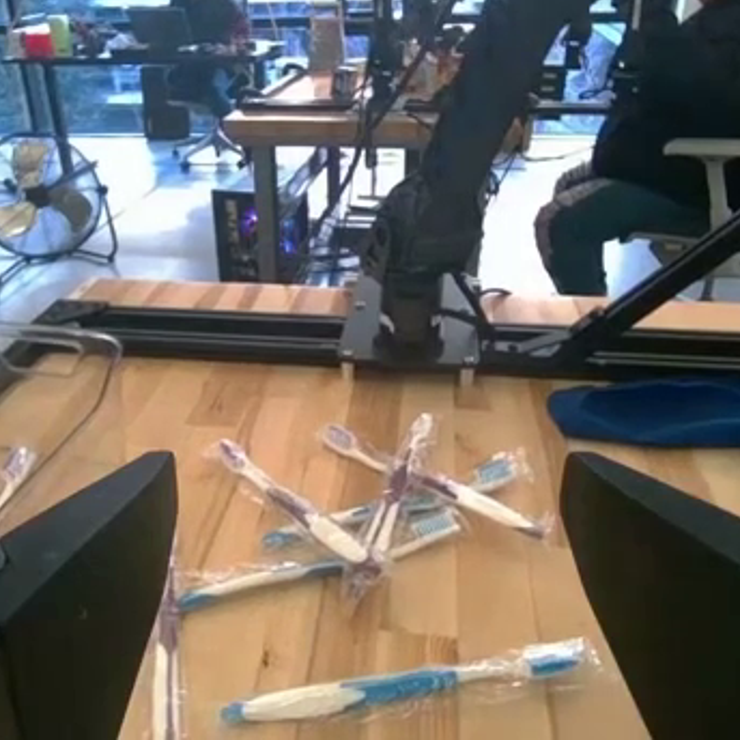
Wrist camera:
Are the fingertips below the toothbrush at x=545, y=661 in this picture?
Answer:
No.
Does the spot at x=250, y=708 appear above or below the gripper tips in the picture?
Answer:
In the picture, the spot at x=250, y=708 is below the gripper tips.
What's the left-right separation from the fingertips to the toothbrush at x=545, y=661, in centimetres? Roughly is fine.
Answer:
Roughly 11 cm to the right for the toothbrush at x=545, y=661.
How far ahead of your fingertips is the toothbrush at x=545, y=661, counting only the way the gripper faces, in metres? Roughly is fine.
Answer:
0.19 m ahead.
